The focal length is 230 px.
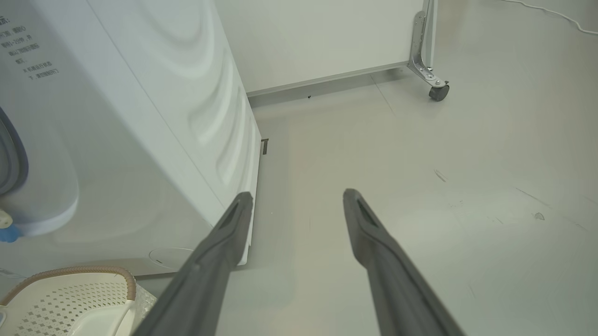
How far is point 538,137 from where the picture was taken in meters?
0.580

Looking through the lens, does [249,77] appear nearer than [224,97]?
No

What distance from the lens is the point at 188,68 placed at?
1.164 ft

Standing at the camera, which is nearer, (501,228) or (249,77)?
(501,228)

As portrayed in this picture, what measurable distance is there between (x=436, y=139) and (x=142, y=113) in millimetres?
690

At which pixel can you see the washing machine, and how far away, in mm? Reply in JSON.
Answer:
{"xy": [140, 117], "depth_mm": 240}

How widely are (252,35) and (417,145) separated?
610 mm

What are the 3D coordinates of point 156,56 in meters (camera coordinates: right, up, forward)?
(-0.175, 0.137, 0.278)

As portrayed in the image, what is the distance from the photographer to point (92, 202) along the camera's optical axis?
0.300m

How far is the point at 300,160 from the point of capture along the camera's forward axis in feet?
2.253

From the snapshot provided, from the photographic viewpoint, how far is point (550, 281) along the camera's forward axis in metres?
0.355

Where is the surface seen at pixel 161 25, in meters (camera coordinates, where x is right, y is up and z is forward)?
(-0.180, 0.186, 0.294)

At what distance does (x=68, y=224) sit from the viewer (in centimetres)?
33.3

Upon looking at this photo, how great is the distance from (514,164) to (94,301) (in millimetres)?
987

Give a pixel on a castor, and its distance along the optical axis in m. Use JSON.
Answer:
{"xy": [439, 91], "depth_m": 0.751}

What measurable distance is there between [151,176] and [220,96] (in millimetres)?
249

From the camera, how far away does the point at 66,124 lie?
8.46 inches

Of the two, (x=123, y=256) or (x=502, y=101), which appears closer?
(x=123, y=256)

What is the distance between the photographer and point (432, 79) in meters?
0.765
